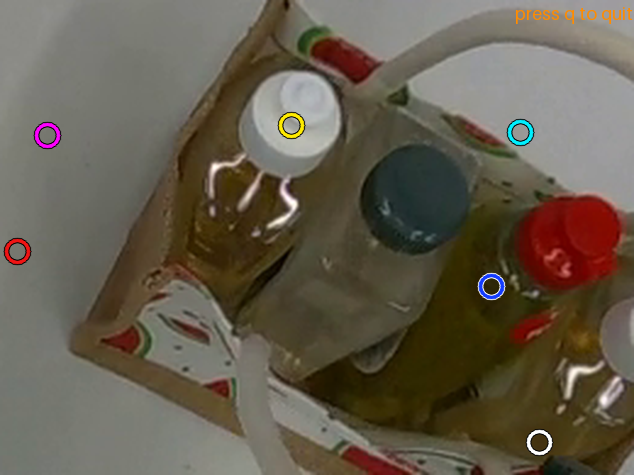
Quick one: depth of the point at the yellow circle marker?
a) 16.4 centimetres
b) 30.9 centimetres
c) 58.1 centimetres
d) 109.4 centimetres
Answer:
b)
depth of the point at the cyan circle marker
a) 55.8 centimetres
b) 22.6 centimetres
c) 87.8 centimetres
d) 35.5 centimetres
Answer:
a)
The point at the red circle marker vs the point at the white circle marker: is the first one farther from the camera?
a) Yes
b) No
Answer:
a)
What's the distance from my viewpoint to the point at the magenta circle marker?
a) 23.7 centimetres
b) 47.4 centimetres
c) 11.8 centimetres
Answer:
b)
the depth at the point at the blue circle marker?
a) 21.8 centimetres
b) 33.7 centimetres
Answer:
b)
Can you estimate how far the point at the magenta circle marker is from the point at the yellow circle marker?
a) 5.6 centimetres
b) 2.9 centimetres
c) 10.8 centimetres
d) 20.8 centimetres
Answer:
d)
